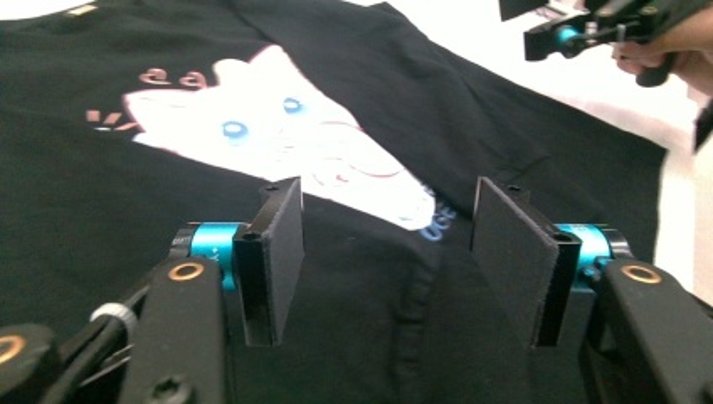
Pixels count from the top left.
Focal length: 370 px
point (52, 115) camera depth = 8.2 inches
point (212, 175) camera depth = 7.9 inches
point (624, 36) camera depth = 9.2 inches
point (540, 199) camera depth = 9.0 inches
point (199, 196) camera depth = 7.5 inches
